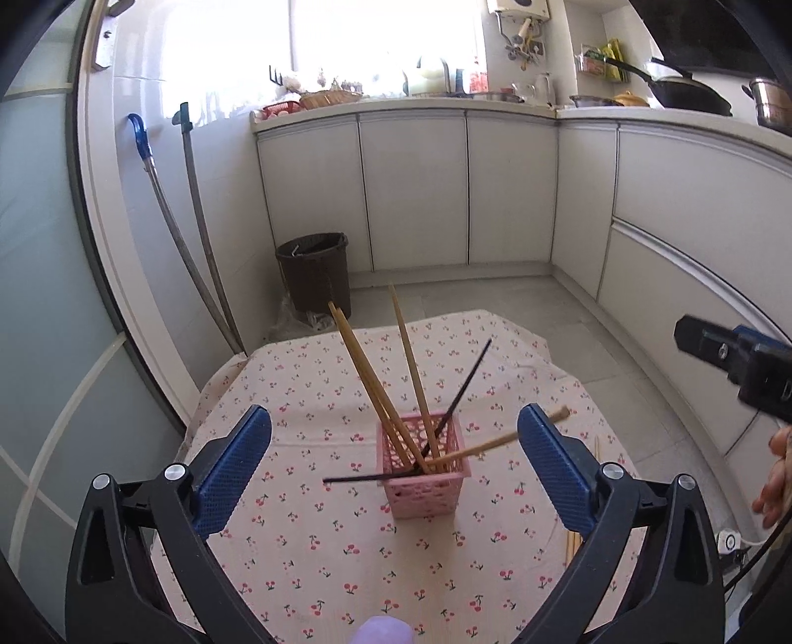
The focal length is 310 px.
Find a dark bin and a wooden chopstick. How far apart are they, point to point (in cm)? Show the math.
Dark bin: pixel (312, 262), depth ≈ 92.2 cm
Wooden chopstick: pixel (350, 341), depth ≈ 26.0 cm
Offset in the image plane ≈ 30.5 cm
Depth offset = 92.2 - 26.0 = 66.2 cm
Distance = sqrt(offset in the image plane^2 + depth offset^2) = sqrt(30.5^2 + 66.2^2) = 72.9 cm
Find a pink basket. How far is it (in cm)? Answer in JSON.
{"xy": [430, 495], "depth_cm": 24.1}
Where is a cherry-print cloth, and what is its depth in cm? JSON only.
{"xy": [317, 558], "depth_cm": 23.7}
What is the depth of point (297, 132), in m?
0.93
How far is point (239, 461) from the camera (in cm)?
7.9
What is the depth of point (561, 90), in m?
1.09
